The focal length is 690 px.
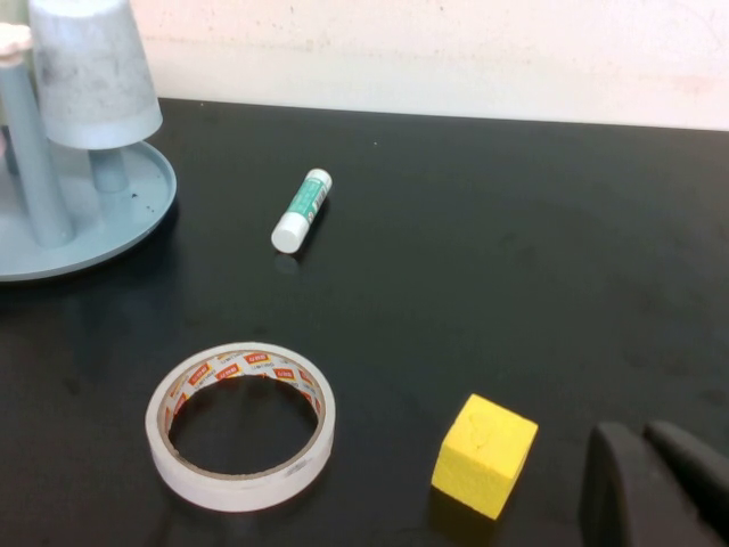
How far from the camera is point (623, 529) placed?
8.6 centimetres

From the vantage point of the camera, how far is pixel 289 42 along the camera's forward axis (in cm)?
60.0

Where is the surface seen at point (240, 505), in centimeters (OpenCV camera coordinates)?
(-5.2, 10.2, 31.5)

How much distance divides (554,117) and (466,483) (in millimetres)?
424

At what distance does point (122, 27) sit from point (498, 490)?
1.095ft

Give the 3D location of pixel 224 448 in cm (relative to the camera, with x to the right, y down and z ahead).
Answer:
(-6.5, 8.3, 34.3)

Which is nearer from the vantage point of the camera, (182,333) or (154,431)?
(154,431)

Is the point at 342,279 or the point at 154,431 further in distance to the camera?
the point at 342,279

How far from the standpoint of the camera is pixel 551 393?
1.273 feet

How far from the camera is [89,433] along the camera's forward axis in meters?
0.342

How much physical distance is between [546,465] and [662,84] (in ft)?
1.372

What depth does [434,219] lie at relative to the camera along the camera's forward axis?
1.665 feet

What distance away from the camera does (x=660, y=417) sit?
0.381m

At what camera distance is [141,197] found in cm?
49.1

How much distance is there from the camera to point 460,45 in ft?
1.964

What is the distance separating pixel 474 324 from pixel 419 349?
43 mm

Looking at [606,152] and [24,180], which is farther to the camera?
[606,152]

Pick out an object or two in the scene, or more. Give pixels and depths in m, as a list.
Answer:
- yellow cube [486, 455]: 0.313 m
- glue stick [302, 210]: 0.479 m
